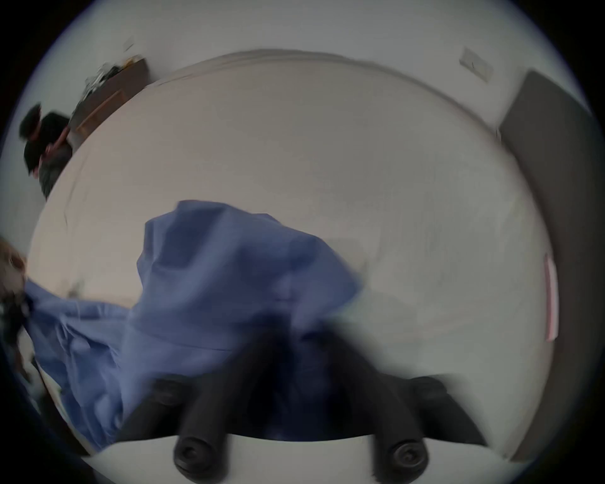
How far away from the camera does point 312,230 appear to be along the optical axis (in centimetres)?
14.4

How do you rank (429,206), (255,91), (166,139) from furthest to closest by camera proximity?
1. (255,91)
2. (166,139)
3. (429,206)

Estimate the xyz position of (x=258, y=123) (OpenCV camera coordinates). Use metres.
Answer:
(-0.063, -0.169, 0.215)

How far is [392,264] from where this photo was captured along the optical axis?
13.3 centimetres

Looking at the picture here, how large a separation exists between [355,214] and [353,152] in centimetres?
8.8

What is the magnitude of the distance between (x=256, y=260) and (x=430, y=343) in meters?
0.159

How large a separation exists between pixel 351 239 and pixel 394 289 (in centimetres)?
5.3

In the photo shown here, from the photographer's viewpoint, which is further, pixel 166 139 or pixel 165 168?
pixel 166 139

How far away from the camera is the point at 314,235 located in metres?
0.139

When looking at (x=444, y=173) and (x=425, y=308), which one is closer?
(x=425, y=308)

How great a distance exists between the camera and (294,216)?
0.492ft

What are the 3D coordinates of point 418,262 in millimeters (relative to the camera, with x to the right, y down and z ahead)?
(101, 17, 133)

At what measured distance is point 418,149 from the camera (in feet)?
0.644

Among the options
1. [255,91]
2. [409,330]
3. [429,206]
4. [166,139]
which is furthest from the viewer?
[255,91]

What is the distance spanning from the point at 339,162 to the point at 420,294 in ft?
0.498

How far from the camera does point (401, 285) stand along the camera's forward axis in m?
0.126

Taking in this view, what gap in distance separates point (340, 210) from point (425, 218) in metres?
0.090

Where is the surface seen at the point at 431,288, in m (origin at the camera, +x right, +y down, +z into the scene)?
(0.111, 0.040, 0.124)

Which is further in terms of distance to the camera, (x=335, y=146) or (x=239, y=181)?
(x=335, y=146)

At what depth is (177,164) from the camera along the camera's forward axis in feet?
0.614

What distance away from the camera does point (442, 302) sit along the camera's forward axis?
119 mm

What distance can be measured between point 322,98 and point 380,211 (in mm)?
252

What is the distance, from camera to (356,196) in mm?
159
